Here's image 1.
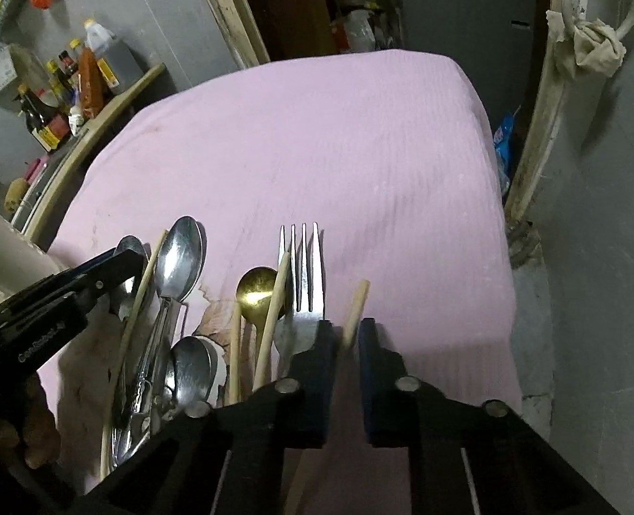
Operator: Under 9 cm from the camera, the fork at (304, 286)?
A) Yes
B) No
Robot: B
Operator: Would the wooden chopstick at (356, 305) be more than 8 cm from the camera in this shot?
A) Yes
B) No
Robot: A
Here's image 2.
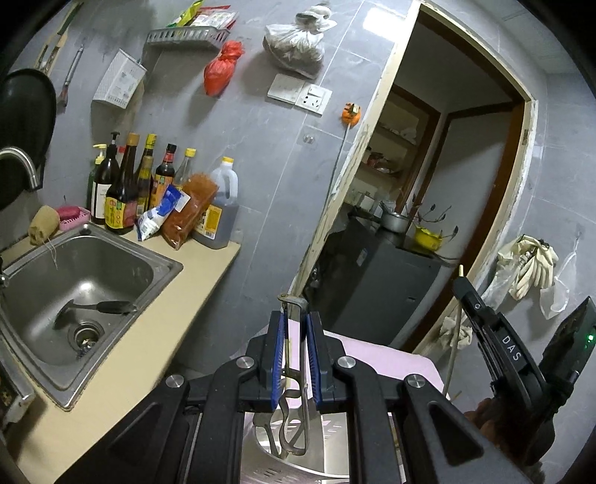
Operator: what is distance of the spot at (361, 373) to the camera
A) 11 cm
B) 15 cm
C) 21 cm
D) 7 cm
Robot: D
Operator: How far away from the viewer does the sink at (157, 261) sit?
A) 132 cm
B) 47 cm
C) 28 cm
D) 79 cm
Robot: B
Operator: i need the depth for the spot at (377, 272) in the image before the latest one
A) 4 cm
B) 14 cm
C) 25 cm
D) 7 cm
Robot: B
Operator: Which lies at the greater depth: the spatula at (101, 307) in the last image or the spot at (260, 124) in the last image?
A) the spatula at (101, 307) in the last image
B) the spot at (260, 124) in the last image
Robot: B
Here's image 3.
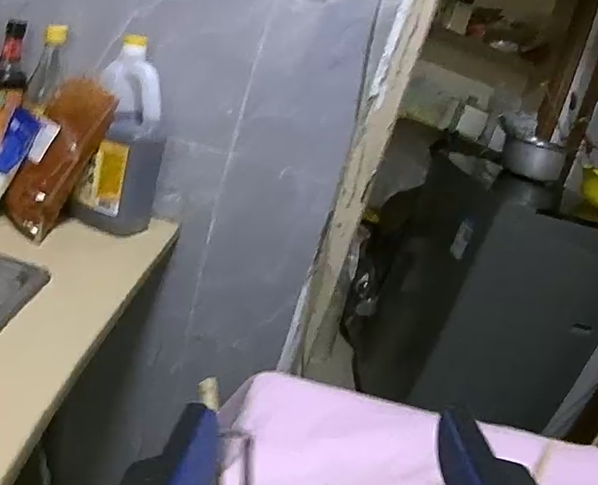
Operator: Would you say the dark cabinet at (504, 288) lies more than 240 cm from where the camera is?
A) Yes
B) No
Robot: B
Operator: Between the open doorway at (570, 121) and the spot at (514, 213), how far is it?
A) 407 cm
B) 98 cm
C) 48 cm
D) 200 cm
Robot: B
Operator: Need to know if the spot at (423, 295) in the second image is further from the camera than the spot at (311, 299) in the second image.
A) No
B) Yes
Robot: A
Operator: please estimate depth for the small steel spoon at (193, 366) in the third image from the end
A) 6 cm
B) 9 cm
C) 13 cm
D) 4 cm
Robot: C
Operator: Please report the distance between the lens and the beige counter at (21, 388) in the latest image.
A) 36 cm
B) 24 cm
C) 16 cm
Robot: A
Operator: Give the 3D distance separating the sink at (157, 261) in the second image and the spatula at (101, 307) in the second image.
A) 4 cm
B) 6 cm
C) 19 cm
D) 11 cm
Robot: C
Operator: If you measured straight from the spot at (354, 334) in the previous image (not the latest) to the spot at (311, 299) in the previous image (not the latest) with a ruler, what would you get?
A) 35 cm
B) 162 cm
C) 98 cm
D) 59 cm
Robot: D
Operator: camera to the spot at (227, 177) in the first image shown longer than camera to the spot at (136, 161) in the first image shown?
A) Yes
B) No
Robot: B
